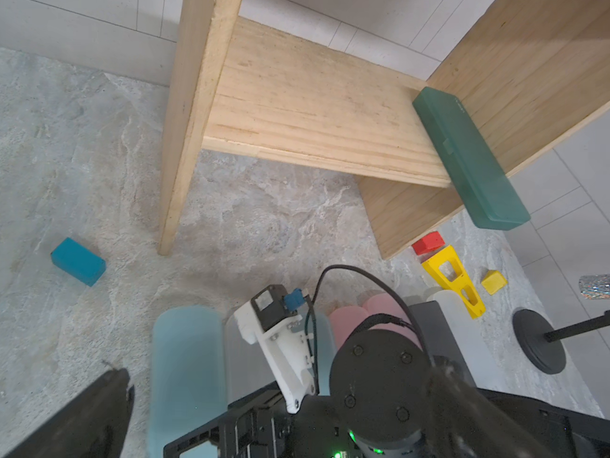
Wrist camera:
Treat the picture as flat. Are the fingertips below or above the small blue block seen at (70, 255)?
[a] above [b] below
b
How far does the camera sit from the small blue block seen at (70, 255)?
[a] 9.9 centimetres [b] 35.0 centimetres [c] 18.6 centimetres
b
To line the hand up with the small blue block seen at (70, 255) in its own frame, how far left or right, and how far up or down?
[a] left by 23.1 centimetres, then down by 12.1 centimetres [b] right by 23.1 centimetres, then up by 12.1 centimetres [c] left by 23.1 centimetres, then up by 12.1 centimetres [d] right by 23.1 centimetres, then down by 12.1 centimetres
a
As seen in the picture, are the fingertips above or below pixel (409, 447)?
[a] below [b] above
b
